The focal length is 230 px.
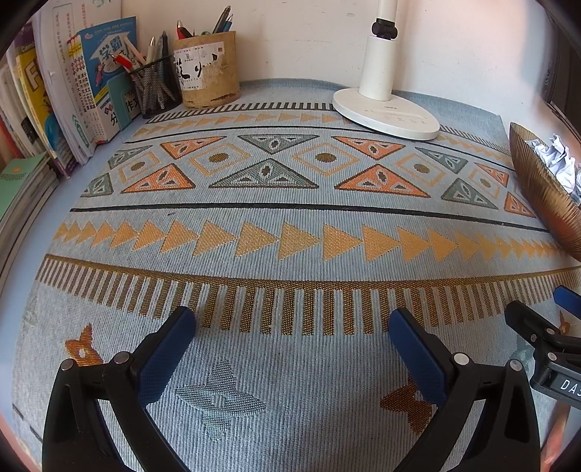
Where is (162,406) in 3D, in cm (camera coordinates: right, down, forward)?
(-6.5, 8.5, 7.9)

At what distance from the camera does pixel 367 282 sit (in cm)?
12.4

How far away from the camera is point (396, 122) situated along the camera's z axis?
0.229 m

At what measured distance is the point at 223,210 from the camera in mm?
159

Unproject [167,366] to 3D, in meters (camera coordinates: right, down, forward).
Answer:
(-0.049, 0.052, 0.072)

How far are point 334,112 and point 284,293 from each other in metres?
0.253

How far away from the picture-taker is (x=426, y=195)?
173 mm

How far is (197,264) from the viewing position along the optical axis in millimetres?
131

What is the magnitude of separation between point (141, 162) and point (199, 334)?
0.207 metres

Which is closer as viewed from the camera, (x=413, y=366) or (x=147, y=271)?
(x=413, y=366)

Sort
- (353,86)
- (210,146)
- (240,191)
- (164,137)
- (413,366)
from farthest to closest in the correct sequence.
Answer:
(353,86)
(164,137)
(210,146)
(240,191)
(413,366)

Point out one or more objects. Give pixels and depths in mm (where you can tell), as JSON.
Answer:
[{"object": "tan pen pot", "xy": [207, 72], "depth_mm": 245}, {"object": "patterned cloth", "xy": [293, 202], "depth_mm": 163}, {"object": "black mesh pen holder", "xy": [156, 90]}]

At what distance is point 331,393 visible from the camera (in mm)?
88

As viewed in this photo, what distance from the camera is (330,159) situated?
0.651 feet

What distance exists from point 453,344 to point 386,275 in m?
0.061

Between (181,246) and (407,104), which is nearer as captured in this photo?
(181,246)

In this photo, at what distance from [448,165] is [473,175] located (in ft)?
0.129

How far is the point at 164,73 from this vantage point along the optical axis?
0.265 m
